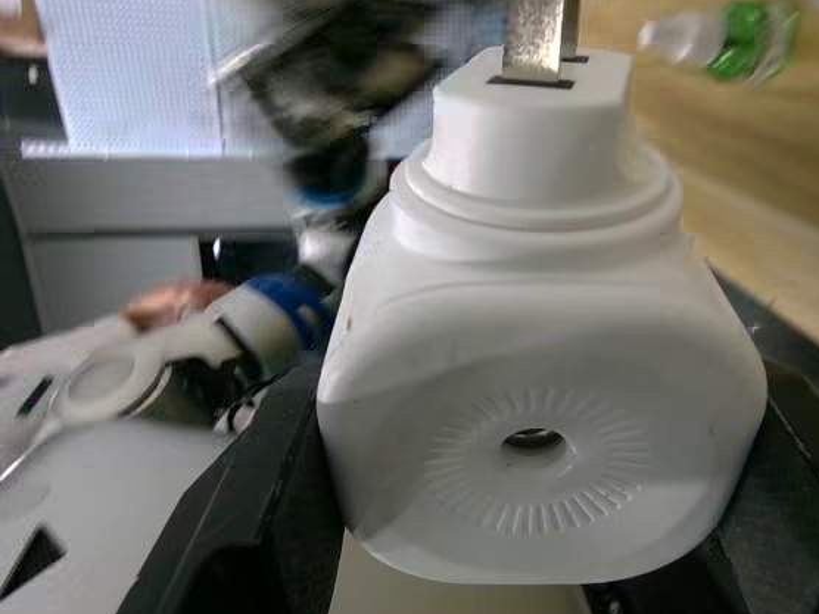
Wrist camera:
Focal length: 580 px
Is the right half of the image free of the white cap at (688,37)?
no
Should the camera swing left or right to carry the white cap at (688,37) away from the centre of the view?
left
